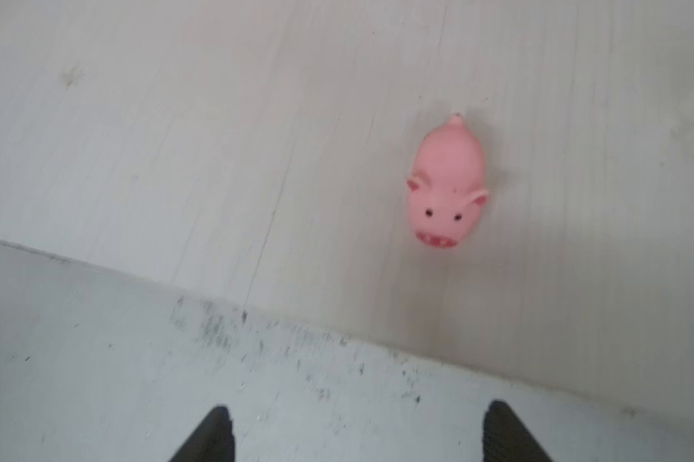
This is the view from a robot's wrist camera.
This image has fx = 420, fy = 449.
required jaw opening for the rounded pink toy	31 millimetres.
